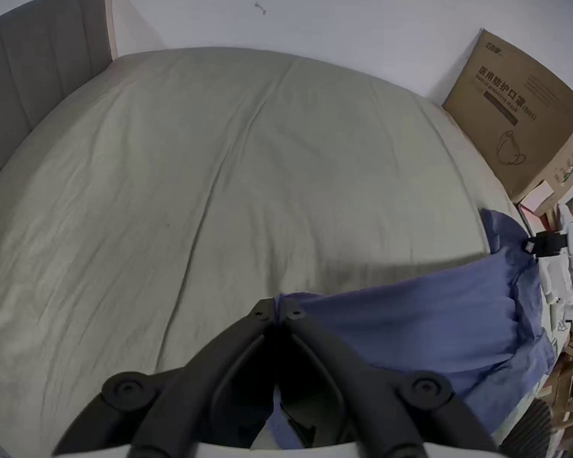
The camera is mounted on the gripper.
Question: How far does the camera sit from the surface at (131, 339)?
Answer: Approximately 14.7 centimeters.

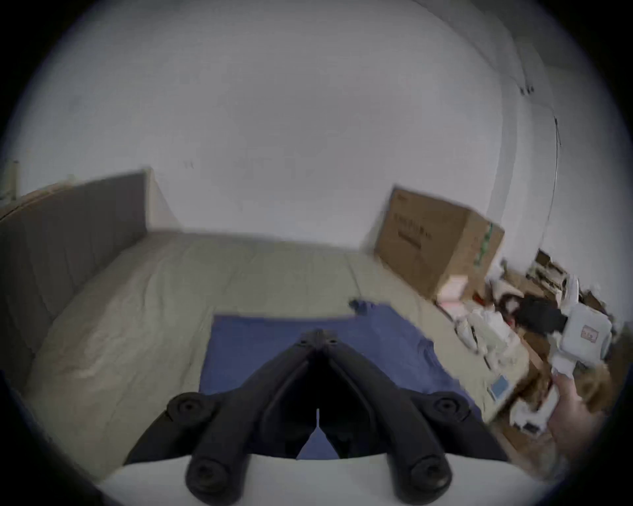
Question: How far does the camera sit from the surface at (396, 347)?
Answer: Approximately 49.2 centimeters.

